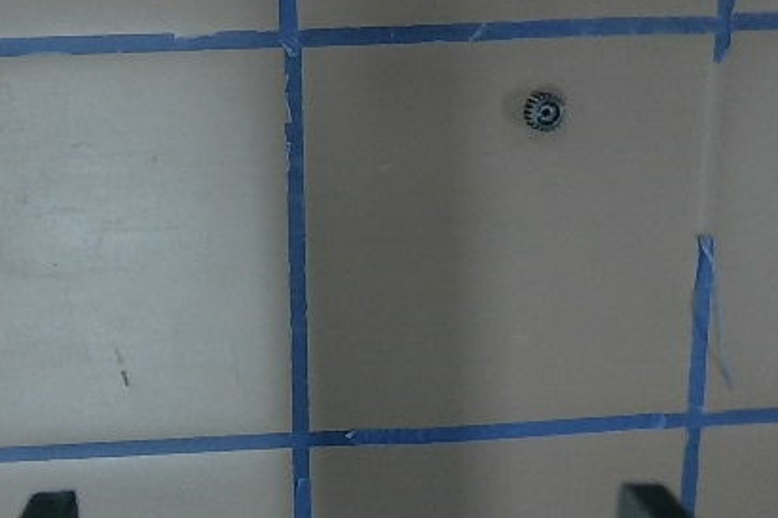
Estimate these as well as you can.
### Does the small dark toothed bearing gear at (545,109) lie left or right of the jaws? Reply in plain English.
To reach the small dark toothed bearing gear at (545,109), the hand has to go right.

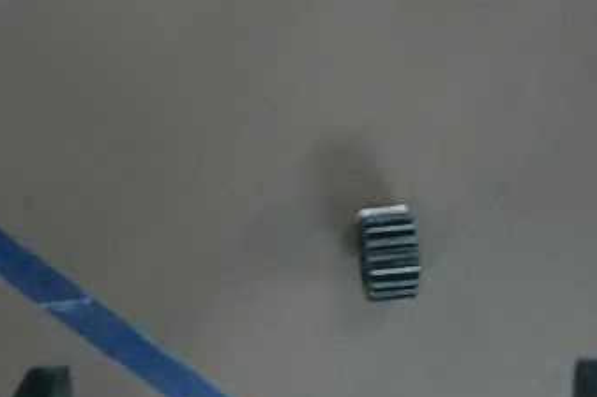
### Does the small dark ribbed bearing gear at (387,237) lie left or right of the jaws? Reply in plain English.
To reach the small dark ribbed bearing gear at (387,237), the hand has to go right.

